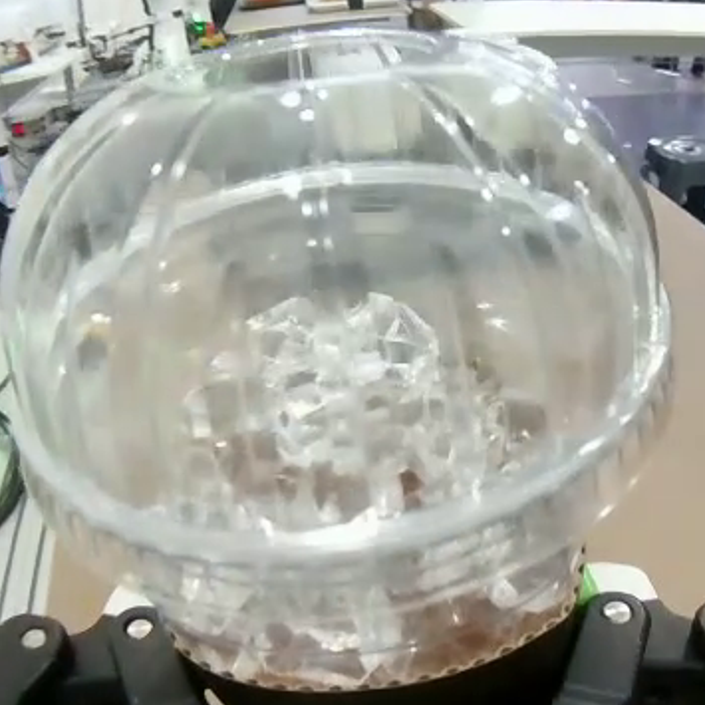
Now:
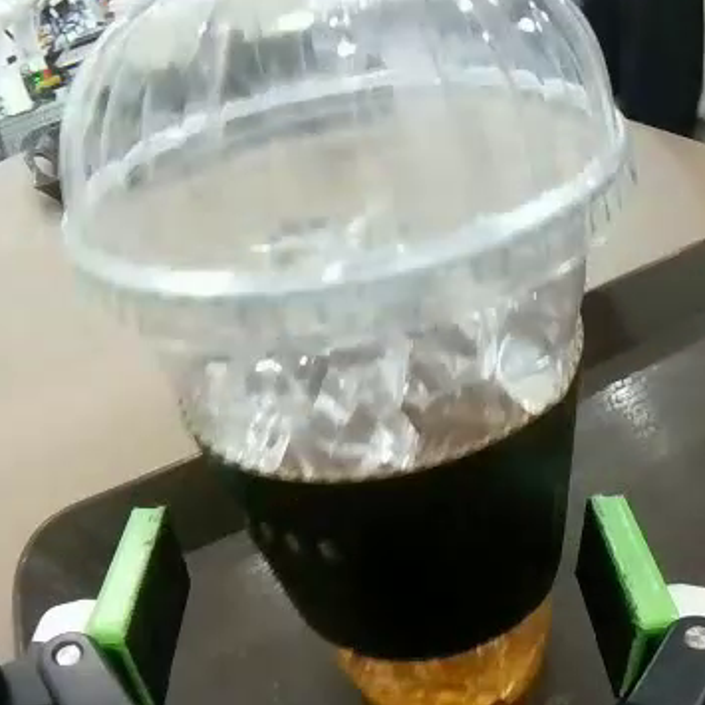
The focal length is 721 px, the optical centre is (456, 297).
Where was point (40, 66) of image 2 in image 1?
[206, 18]
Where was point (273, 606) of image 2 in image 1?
out of view
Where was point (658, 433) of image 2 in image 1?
out of view
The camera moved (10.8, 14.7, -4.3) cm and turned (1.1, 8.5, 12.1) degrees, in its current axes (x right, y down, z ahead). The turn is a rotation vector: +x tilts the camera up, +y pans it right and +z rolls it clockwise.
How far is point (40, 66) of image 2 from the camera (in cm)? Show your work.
Same point in image 1: (206, 18)
Lens distortion: too large to triangulate
Depth ~ 229.0 cm
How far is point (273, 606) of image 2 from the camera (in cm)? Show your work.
Same point in image 1: out of view, so can't triangulate
Depth ~ 21.2 cm
